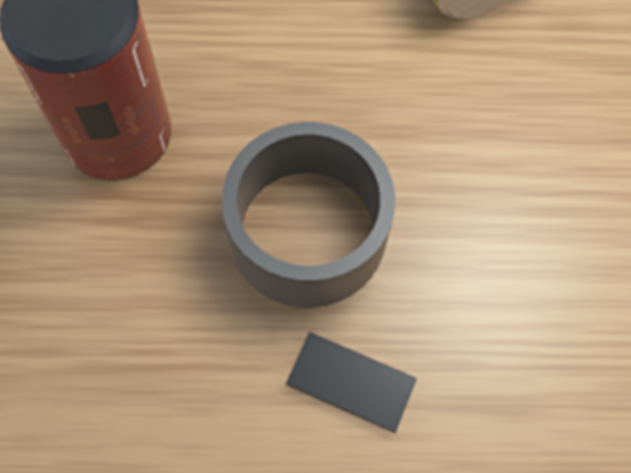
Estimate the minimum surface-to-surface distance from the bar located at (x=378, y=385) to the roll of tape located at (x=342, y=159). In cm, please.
1.5 cm
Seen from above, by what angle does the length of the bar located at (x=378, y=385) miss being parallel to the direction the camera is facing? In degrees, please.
69 deg
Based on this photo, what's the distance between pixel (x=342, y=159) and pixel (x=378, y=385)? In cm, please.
12.7 cm
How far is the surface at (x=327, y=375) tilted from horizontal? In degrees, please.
0 deg
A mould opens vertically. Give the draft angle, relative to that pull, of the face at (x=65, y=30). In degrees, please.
90 deg
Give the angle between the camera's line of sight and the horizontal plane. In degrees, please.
68 deg
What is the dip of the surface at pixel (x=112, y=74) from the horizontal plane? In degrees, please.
90 deg
